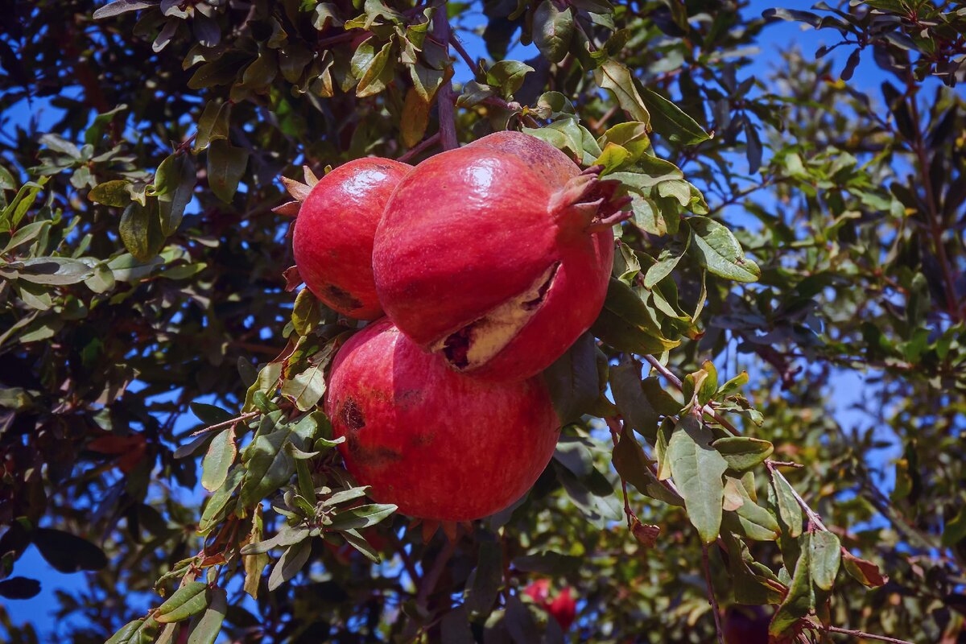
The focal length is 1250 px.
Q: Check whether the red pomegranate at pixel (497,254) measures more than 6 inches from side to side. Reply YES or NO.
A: NO.
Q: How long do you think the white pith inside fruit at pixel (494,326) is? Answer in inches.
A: 2.0 inches.
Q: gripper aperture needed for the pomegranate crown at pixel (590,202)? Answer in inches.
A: 1.1 inches.
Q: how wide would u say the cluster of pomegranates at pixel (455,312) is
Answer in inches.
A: 5.6 inches.
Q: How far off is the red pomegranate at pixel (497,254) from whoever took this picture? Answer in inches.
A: 16.7 inches.
